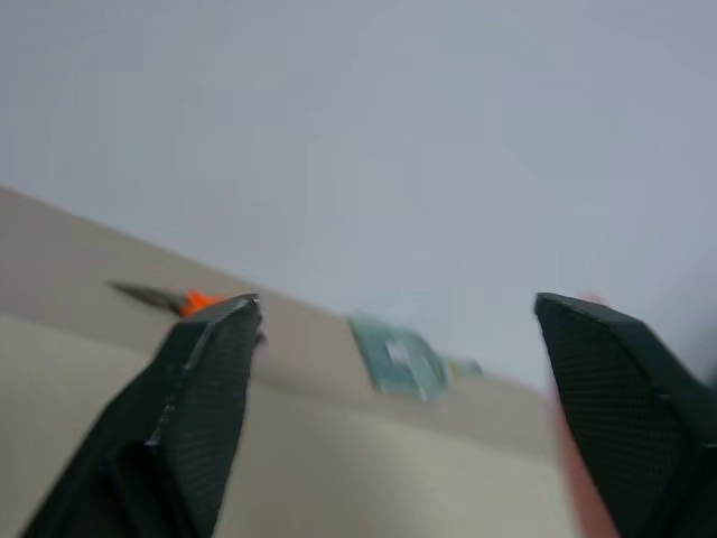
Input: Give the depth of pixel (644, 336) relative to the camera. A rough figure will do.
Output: I'd say 3 in.
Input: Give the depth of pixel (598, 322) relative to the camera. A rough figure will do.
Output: I'd say 3 in.
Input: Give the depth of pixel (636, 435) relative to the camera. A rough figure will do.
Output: I'd say 3 in.
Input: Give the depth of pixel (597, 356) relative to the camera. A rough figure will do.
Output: I'd say 3 in.
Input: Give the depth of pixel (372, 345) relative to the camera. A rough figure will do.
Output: I'd say 26 in.
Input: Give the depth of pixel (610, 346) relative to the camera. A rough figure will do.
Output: I'd say 3 in.
